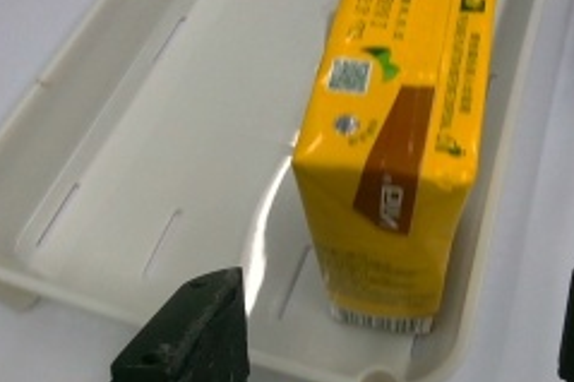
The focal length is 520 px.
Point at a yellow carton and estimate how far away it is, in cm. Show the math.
Position in the image: (390, 133)
Edges: (298, 138), (477, 162)
Apparent size = √((477 − 298)² + (162 − 138)²) = 181 px
True size ≈ 3.9 cm
Distance = focal length × true size / apparent size = 520 × 3.9 / 181 = 11.2 cm
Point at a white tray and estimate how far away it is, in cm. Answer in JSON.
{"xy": [126, 193], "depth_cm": 24.2}
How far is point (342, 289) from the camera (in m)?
0.172
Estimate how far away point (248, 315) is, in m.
0.211
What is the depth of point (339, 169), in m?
0.113
